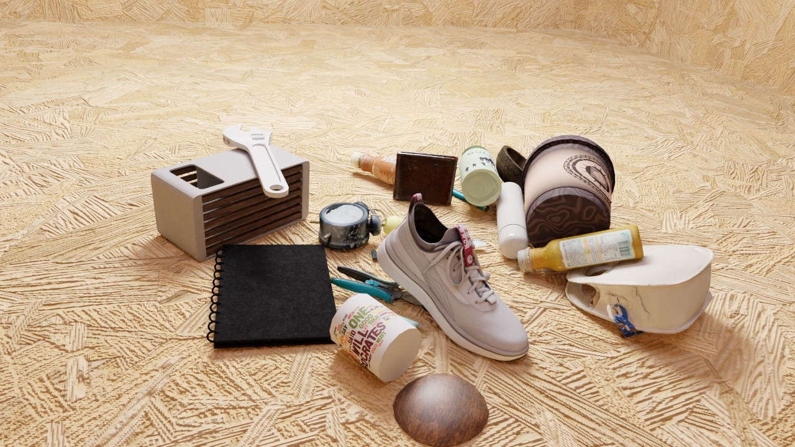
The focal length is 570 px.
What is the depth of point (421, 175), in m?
1.105
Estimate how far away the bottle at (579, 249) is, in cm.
90.2
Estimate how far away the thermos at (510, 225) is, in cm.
105.2
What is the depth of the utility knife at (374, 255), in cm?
96.5
